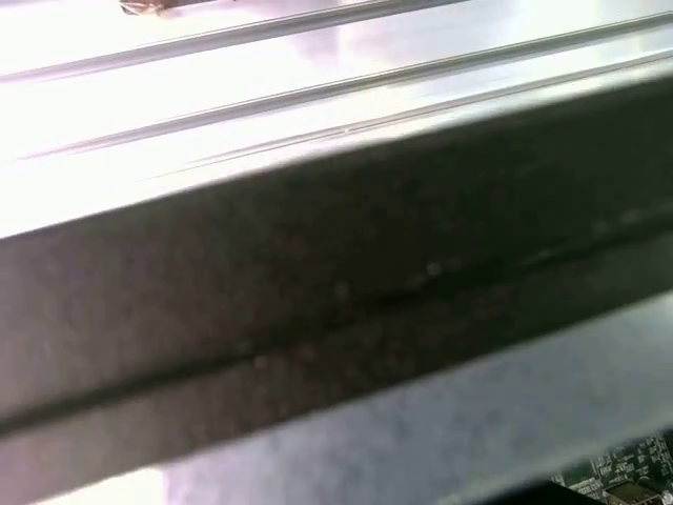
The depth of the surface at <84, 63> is 19.2 cm.
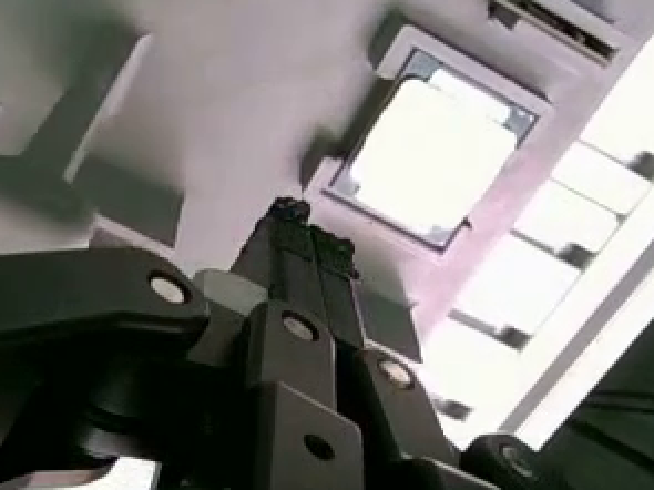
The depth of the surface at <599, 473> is 143.6 cm.
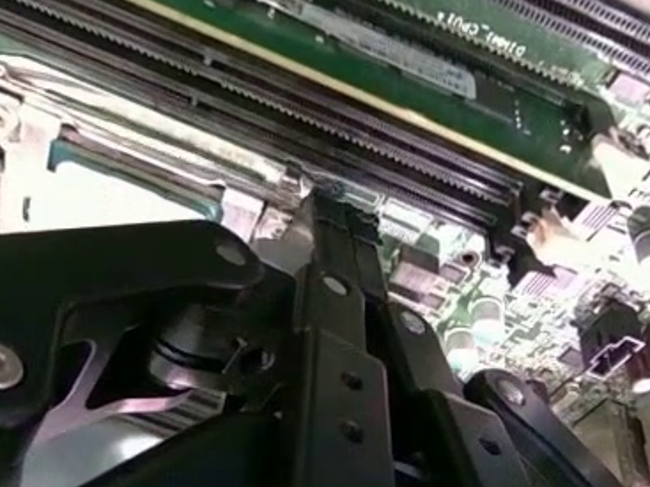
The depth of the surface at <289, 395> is 8.6 cm.
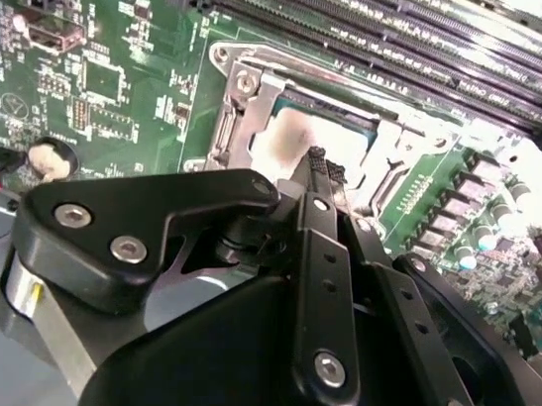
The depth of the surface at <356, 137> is 15.6 cm.
